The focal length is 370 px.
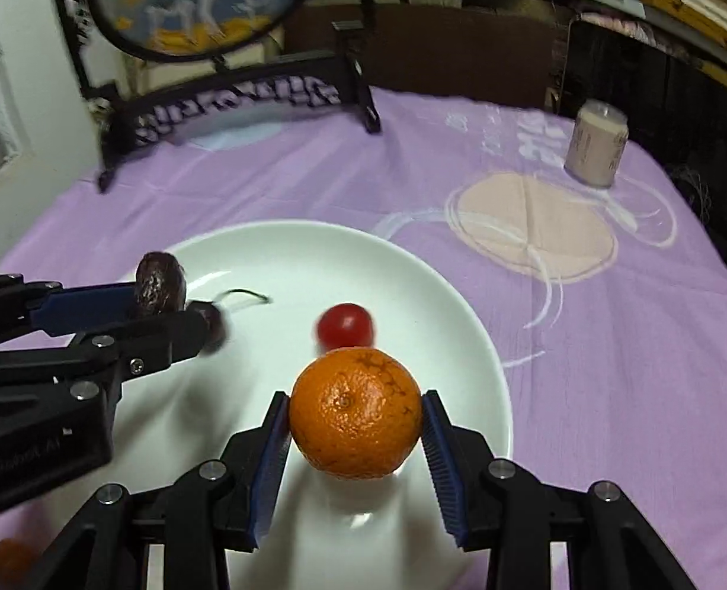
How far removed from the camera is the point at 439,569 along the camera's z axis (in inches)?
4.41

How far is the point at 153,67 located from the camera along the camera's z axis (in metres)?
1.013

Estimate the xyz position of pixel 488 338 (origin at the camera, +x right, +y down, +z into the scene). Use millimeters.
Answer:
(63, 21, 175)

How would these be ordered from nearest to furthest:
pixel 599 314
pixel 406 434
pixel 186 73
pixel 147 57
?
1. pixel 406 434
2. pixel 599 314
3. pixel 147 57
4. pixel 186 73

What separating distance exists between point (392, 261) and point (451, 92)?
0.967 m

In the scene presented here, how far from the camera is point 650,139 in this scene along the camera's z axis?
158.6 centimetres

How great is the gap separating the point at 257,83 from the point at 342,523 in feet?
1.606

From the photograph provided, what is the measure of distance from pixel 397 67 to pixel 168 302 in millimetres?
1080

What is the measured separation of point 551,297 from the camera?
234mm

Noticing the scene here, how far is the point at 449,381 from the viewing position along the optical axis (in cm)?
18.0

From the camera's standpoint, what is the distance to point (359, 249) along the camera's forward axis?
0.229 m

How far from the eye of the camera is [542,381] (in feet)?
0.632

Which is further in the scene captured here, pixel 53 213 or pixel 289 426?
pixel 53 213

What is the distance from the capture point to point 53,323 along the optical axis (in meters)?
0.103

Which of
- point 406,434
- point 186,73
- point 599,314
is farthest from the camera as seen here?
point 186,73

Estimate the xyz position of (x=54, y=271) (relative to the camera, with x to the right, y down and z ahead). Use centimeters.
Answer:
(-32.3, -2.9, 27.8)

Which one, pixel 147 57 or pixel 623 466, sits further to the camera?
pixel 147 57

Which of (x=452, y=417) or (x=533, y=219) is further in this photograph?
(x=533, y=219)

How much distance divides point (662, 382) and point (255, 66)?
535 mm

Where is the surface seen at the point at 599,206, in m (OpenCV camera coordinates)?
(0.244, -0.094, 0.312)

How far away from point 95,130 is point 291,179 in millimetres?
1291

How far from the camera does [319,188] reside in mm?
334

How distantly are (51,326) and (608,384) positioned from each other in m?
0.289
